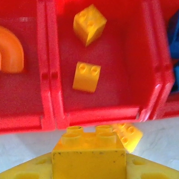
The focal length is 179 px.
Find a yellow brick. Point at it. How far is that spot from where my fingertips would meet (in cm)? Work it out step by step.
Where the fingertips would meet: pixel (89, 164), depth ~ 9.3 cm
Yellow brick: pixel (87, 159), depth ~ 7.5 cm
Forward = object depth - fingertip depth = 7.5 - 9.3 = -1.8 cm
Right of the fingertips ~ -0.1 cm
Down from the fingertips ~ -0.9 cm
Distance = sqrt(forward**2 + right**2 + down**2) = sqrt((-1.8)**2 + (-0.1)**2 + (-0.9)**2) = 2.0 cm
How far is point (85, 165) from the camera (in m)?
0.075
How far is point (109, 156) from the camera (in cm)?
7.4
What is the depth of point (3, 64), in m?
0.239
